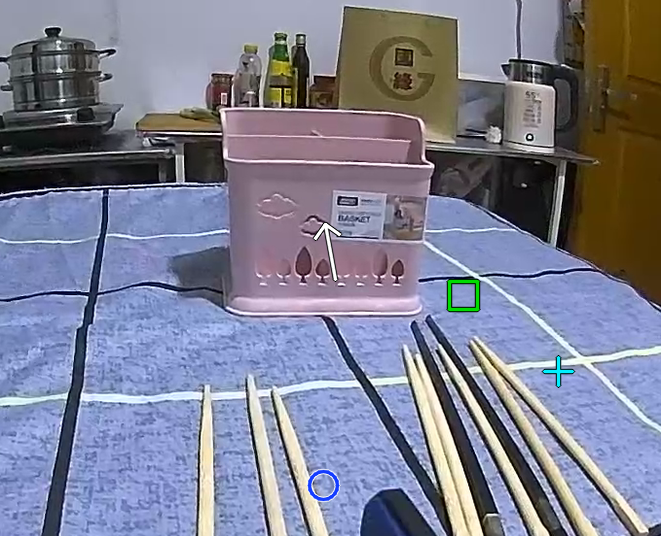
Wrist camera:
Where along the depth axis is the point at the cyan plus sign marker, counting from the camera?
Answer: 37.9cm
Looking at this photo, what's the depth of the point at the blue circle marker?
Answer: 25.3cm
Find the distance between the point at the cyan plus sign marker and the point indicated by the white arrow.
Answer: 18.8cm
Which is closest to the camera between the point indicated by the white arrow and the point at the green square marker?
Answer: The point indicated by the white arrow
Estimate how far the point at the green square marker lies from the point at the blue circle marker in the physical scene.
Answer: 27.1cm
